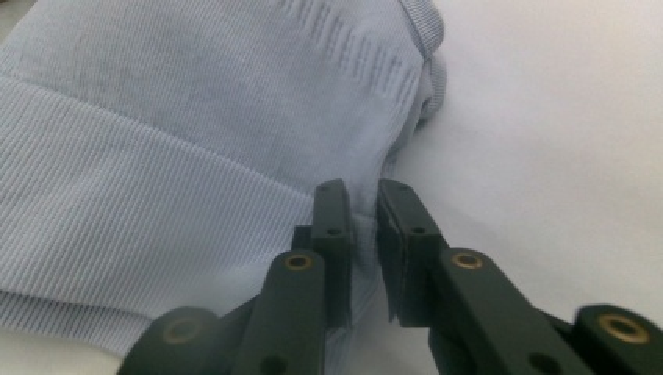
<question>Which one's further back, the point at (143, 85) or the point at (402, 249)?</question>
<answer>The point at (143, 85).</answer>
<question>Straight-line distance, the point at (143, 85) to the point at (402, 249)?</question>
<answer>~8.3 cm.</answer>
<question>Distance between the point at (83, 44) and the point at (610, 171) please</question>
<answer>~18.7 cm.</answer>
